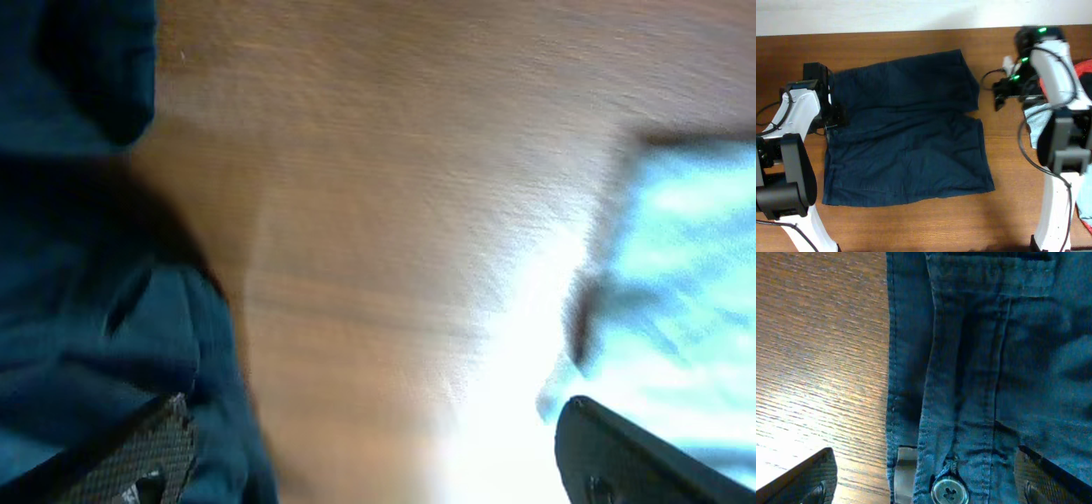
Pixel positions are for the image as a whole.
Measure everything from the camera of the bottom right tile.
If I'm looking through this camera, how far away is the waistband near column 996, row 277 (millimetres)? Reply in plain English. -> The distance from the camera to the waistband near column 996, row 277 is 91 millimetres.
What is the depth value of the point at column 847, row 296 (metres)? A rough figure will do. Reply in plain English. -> The point at column 847, row 296 sits 0.10 metres from the camera.
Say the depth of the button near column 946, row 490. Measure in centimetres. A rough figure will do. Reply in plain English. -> The distance from the camera to the button near column 946, row 490 is 12 centimetres.
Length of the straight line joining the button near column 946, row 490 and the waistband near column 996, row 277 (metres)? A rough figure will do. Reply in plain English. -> The distance of the button near column 946, row 490 from the waistband near column 996, row 277 is about 0.11 metres.
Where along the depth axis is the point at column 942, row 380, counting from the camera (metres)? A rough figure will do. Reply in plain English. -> Relative to the camera, the point at column 942, row 380 sits at a depth of 0.11 metres.
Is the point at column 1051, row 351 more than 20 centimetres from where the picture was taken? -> Nope.
